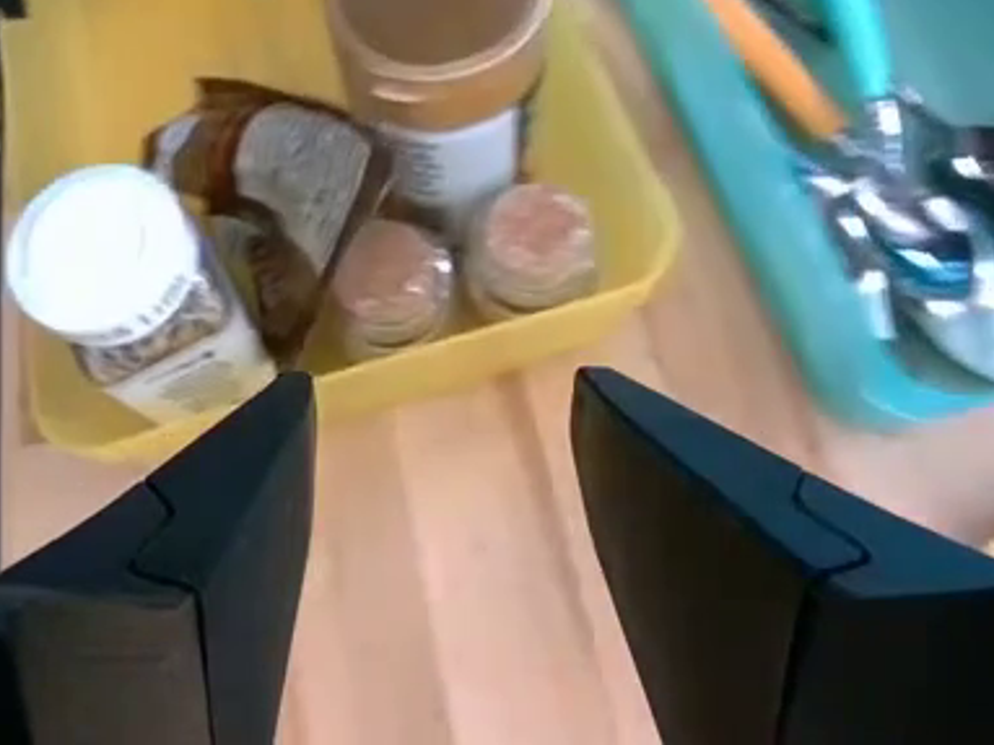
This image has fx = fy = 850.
- end effector tip to the white-capped jar @ (110, 279) distance (mm): 118
- fingertip closer (the brown crinkled packet @ (278, 188) or the shallow yellow plastic tray @ (580, 317)): shallow yellow plastic tray
- Euclidean distance to the round tan-lidded tub @ (442, 22) from fingertips (mm): 139
